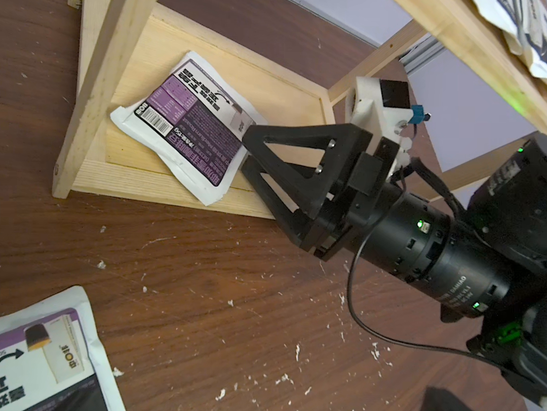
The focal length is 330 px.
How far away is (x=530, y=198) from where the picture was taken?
0.613 feet

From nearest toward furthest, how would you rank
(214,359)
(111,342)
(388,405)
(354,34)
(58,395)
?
1. (58,395)
2. (111,342)
3. (214,359)
4. (388,405)
5. (354,34)

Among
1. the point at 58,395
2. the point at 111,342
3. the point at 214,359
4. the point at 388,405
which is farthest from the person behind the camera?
the point at 388,405

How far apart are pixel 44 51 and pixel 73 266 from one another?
15.3cm

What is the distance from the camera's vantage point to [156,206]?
0.258 meters

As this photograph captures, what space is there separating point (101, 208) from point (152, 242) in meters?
0.043

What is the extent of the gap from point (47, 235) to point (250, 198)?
0.508 feet

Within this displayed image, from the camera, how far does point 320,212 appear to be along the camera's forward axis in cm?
22.9

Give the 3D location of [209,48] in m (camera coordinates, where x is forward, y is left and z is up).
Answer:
(0.316, 0.063, 0.142)

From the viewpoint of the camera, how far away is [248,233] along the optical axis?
30.9 cm

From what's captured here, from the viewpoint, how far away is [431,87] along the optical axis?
725mm

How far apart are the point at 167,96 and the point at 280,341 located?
21.5 cm

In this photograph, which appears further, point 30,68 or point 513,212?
point 30,68

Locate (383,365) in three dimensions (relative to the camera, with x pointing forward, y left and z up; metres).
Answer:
(0.377, -0.120, -0.164)

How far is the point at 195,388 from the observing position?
237 mm

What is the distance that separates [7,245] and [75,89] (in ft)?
0.386

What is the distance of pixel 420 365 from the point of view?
0.420 metres

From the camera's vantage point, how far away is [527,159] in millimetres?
188

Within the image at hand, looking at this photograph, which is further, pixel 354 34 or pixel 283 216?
pixel 354 34

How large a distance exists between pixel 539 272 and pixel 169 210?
25.0 centimetres

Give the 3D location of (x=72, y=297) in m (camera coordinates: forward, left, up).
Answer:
(0.201, 0.126, -0.054)

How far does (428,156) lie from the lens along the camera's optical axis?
2.111ft

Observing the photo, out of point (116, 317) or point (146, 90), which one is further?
point (146, 90)
